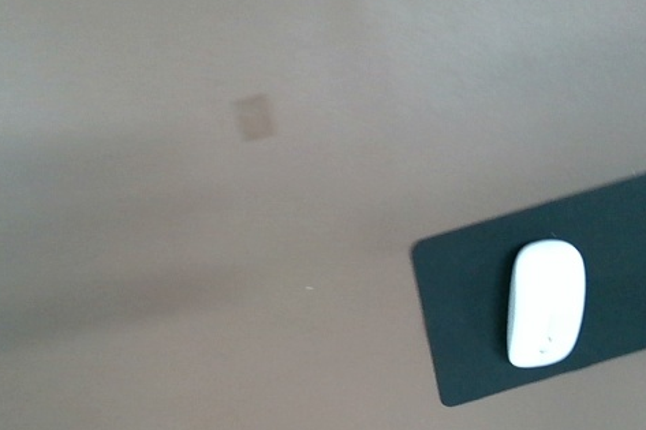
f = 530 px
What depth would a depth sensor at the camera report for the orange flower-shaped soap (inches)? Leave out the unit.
Not visible
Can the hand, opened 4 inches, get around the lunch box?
Lunch box not found
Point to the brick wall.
Not in this picture
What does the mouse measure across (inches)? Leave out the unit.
2.4
